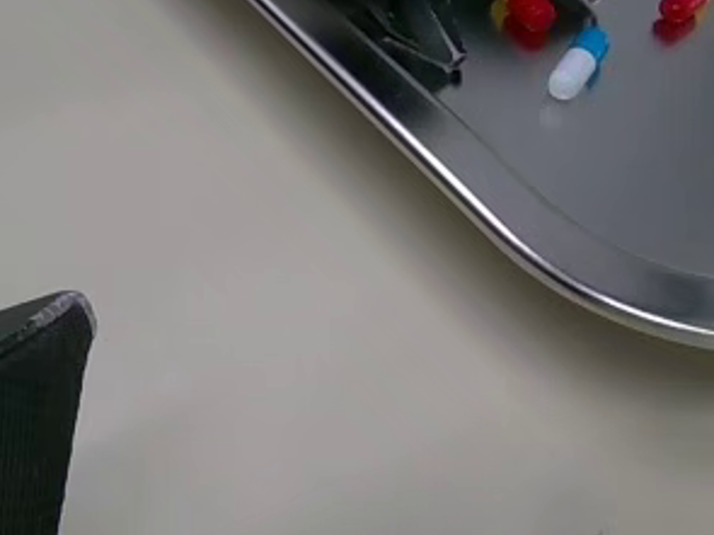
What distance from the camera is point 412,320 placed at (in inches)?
6.54

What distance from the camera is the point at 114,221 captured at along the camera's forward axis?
6.94 inches

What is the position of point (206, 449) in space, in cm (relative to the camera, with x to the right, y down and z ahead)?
(-2.3, 2.8, 14.6)

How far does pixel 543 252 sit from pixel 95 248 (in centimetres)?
8.0

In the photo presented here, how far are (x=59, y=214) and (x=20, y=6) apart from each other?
0.223ft

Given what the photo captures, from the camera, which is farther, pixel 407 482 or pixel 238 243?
pixel 238 243

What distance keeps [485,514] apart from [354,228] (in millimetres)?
61

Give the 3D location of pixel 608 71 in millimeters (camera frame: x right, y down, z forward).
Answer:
(58, -45, 218)

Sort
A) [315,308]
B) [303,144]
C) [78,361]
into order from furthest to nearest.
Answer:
[303,144] > [315,308] > [78,361]

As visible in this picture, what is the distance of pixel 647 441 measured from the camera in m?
0.153

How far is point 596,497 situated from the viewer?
0.479 feet

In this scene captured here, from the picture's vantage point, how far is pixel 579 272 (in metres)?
0.145

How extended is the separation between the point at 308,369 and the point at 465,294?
3.3cm

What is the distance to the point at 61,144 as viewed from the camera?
0.620ft

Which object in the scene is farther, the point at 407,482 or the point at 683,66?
the point at 683,66

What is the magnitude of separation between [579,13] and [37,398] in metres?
0.185

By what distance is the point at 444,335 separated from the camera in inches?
6.48

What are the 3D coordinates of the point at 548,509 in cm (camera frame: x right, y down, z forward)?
(2.9, 3.7, 14.4)

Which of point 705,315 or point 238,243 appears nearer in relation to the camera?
point 705,315

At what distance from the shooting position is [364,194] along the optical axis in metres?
0.186

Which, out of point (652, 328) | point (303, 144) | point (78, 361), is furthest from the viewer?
point (303, 144)

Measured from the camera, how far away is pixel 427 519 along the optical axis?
142mm
